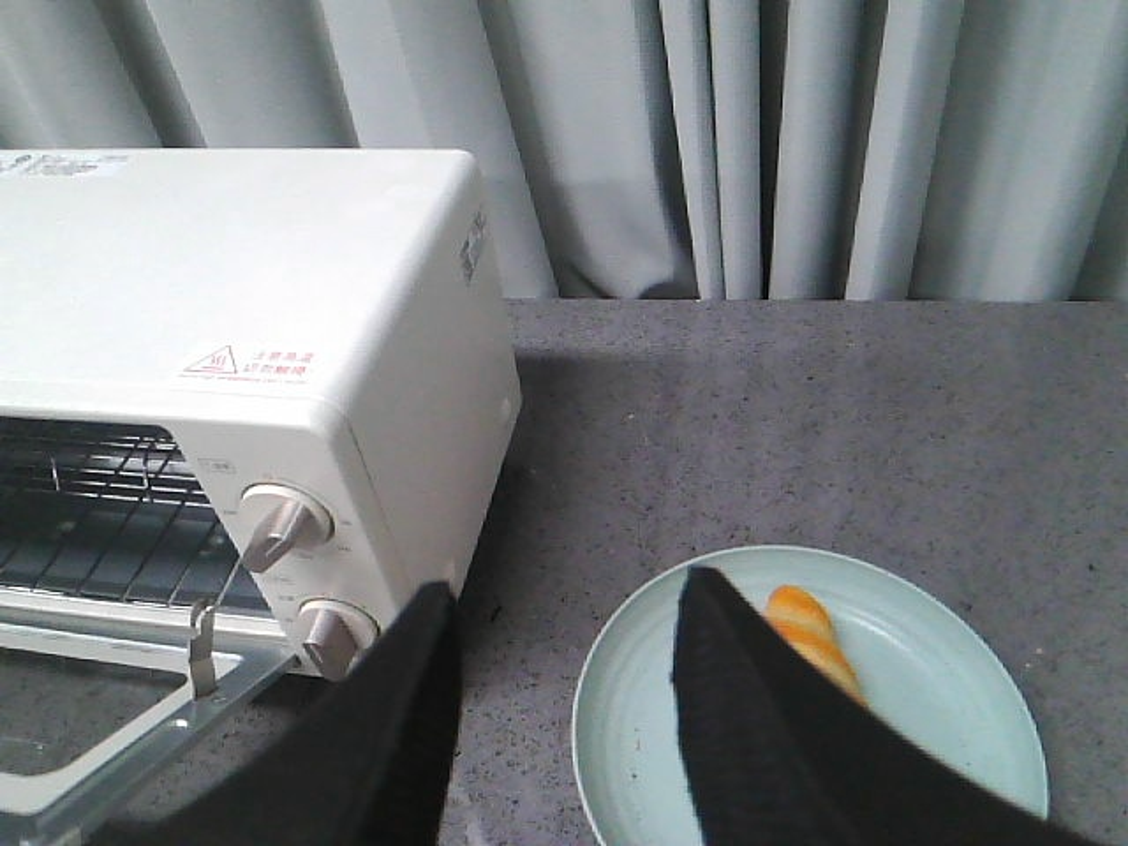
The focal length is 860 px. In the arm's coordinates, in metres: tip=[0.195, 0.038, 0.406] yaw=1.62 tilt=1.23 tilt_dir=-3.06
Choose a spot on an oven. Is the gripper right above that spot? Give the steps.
Oven: at (265, 335)
Spot straight below the gripper: below the image
Error right in the image: about -0.128 m
Error up in the image: about 0.214 m
Image right, in the arm's axes = (cos(yaw), sin(yaw)) = (cos(1.62), sin(1.62)) = (-0.049, 0.999)
Image up, in the arm's axes = (-sin(yaw), cos(yaw)) = (-0.999, -0.049)
Move = error right * image right + error up * image up = -0.128 * (-0.049, 0.999) + 0.214 * (-0.999, -0.049) = (-0.208, -0.138) m
Target = tip + move = (0.195, 0.038) + (-0.208, -0.138) = (-0.013, -0.100) m
Length of the move = sqrt((-0.208)^2 + (-0.138)^2) = 0.250 m
Lined up (within 0.02 m)? 0.250 >= 0.02, so no
